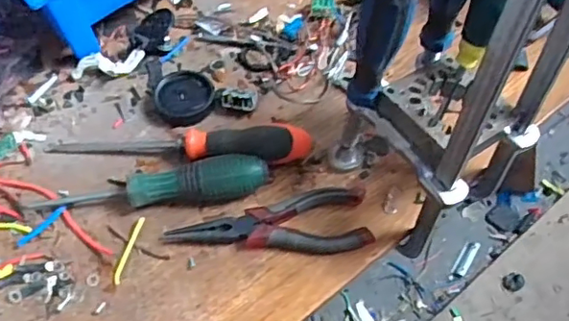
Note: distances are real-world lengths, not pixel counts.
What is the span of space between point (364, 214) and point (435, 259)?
83.3 centimetres

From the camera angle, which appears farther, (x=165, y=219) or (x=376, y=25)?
(x=165, y=219)

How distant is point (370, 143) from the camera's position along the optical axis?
0.49 metres

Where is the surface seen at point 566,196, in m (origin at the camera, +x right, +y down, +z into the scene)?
(0.638, 0.083, 1.294)

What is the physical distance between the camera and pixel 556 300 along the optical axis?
113.6 centimetres

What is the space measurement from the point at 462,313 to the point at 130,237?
0.85 meters

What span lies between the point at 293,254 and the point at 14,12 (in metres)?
0.35

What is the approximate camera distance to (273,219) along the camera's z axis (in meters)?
0.45

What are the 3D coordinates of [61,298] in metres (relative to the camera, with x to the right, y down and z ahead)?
(-0.166, 0.103, 0.426)

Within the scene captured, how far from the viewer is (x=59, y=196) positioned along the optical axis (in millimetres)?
475

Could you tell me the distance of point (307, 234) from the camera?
1.421 ft

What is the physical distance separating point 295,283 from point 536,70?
0.22m

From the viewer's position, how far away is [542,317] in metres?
1.11

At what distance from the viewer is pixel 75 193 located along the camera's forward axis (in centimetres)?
47.6

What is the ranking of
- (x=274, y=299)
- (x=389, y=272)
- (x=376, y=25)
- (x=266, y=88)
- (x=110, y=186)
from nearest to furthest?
(x=376, y=25) → (x=274, y=299) → (x=110, y=186) → (x=266, y=88) → (x=389, y=272)

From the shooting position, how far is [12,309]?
0.42 meters

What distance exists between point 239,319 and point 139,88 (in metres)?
0.24

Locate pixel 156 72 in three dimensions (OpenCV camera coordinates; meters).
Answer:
(-0.119, -0.081, 0.551)

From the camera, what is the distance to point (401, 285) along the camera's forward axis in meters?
1.19

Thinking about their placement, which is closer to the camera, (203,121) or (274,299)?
(274,299)

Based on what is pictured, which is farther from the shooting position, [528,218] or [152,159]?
[528,218]

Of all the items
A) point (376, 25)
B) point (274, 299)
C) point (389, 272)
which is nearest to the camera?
point (376, 25)

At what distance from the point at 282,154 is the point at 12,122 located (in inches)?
9.64
